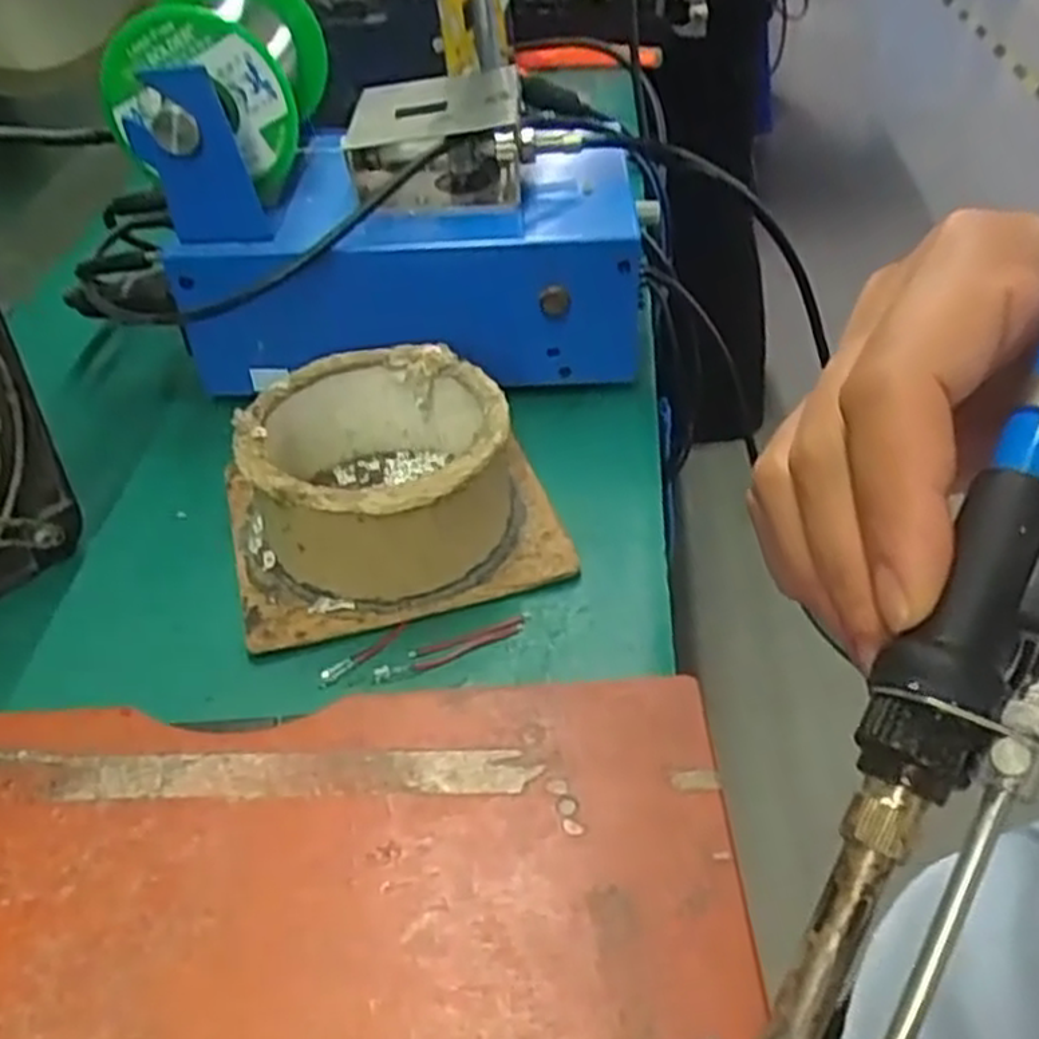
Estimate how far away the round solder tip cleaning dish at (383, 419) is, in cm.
32.7
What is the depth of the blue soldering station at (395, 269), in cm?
39.1
